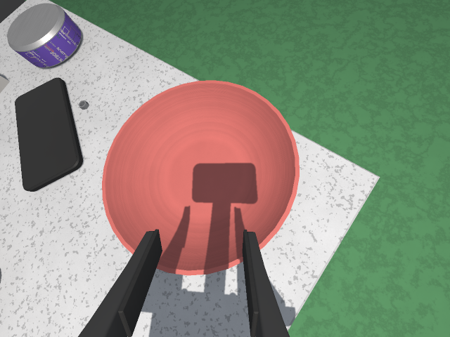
Operator check: the phone left or right of TCP?
(A) left
(B) right
-> A
Tell me how to nudge the arm so it's aiming right at the nut.
(A) left: 0.163 m; down: 0.036 m
(B) left: 0.163 m; up: 0.036 m
(C) right: 0.163 m; up: 0.036 m
(D) right: 0.163 m; down: 0.036 m
-> B
How far is the can from the end of the gripper fingers?
(A) 0.643 m
(B) 0.174 m
(C) 0.091 m
(D) 0.335 m
-> D
What is the remaining forward travel for the fingers to reach the nut?
(A) 0.393 m
(B) 0.185 m
-> B
